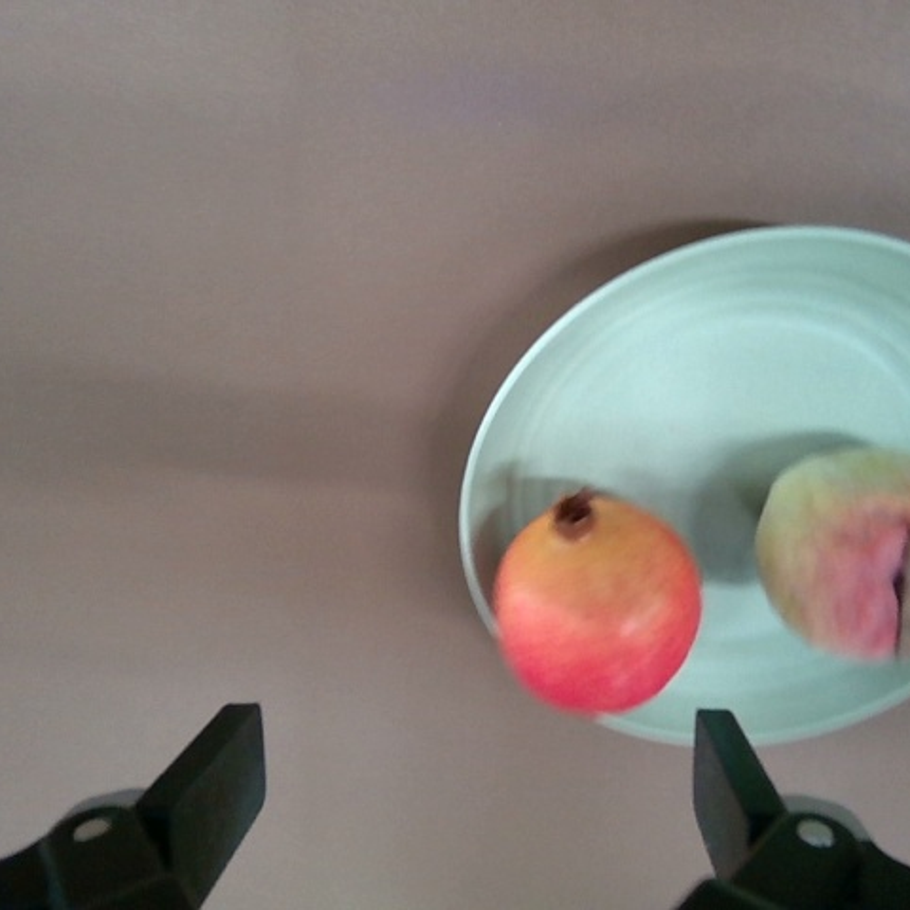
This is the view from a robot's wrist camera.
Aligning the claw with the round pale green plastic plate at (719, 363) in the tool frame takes 8.1cm right and 8.2cm up.
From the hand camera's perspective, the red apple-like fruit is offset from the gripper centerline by 0.5cm up.
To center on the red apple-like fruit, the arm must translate right.
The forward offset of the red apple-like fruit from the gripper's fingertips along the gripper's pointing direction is 7.0cm.
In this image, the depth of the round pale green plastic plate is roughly 27.5cm.
